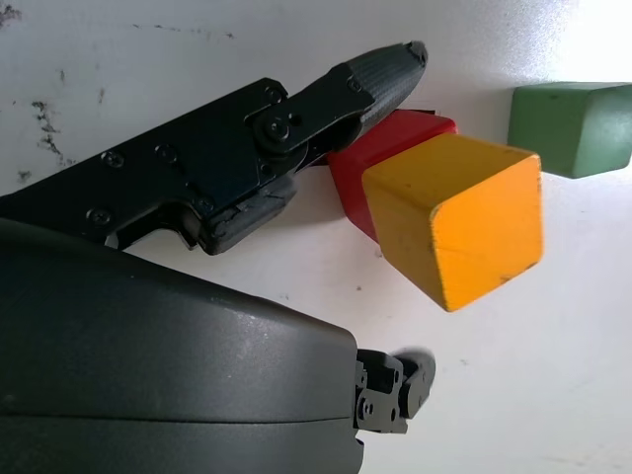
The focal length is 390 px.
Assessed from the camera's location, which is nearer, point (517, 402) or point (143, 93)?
point (143, 93)

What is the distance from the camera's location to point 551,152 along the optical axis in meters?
0.206

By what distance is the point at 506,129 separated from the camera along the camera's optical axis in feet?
0.751

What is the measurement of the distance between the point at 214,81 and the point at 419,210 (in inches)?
4.28

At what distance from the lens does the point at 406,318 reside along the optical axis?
0.247 meters

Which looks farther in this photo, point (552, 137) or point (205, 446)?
point (552, 137)

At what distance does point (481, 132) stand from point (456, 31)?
0.057 metres

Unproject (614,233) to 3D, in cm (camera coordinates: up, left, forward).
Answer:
(0.4, -22.0, 29.2)

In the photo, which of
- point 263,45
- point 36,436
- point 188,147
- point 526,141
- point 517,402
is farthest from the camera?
point 517,402

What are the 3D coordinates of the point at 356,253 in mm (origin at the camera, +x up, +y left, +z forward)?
(-9, -18, 219)

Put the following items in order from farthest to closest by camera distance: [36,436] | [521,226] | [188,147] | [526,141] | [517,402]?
[517,402]
[526,141]
[521,226]
[188,147]
[36,436]

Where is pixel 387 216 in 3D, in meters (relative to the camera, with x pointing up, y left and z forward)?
(0.008, -0.023, 0.143)

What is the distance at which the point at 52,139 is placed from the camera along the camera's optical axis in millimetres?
155

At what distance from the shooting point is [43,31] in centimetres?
14.2

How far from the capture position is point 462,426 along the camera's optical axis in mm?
299

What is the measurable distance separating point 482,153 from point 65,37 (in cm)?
15.9

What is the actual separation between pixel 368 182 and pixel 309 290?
0.294 ft

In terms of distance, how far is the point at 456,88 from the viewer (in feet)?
0.687

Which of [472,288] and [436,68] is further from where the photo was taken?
[436,68]

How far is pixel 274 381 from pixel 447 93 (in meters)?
0.187

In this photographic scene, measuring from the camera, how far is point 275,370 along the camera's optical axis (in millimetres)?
74

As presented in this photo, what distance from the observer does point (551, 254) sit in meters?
0.274

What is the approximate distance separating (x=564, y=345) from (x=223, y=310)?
1.086 feet
